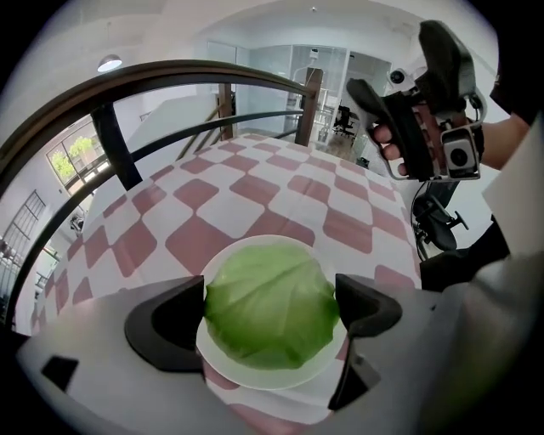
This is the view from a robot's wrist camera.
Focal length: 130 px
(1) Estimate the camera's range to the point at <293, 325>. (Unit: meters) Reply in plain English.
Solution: Looking through the camera, the point at <293, 325> is about 0.066 meters away.
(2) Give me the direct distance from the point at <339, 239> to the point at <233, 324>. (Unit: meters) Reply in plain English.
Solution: The point at <339, 239> and the point at <233, 324> sit about 0.181 meters from each other.
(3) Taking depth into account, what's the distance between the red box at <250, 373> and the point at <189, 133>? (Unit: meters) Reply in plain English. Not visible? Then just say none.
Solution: none
